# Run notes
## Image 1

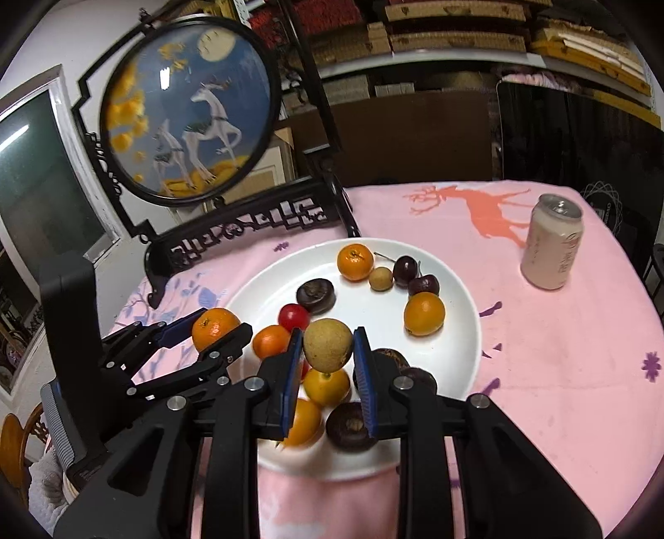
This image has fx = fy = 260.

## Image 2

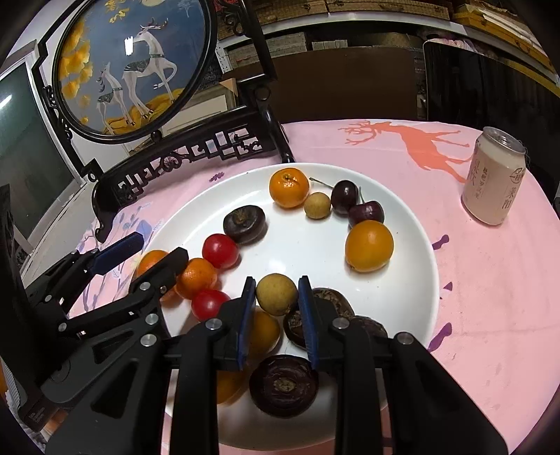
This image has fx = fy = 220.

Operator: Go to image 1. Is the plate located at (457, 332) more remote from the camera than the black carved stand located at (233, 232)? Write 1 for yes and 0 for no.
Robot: 0
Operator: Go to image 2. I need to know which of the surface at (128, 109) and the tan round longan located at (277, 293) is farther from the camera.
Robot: The surface at (128, 109) is the more distant one.
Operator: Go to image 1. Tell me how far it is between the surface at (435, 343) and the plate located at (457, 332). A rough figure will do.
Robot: Close to 22 millimetres.
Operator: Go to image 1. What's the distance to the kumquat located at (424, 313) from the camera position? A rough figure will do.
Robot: Roughly 197 millimetres from the viewpoint.
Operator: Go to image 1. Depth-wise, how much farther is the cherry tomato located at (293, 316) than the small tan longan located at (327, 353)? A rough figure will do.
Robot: 128 millimetres behind.
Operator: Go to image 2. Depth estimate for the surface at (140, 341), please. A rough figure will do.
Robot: Depth: 61 millimetres.
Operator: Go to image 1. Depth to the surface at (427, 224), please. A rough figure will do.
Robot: It's 343 millimetres away.
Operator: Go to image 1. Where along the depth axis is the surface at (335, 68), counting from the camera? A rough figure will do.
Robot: It's 760 millimetres away.
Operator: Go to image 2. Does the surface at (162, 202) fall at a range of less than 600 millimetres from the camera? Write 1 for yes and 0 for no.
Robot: 1
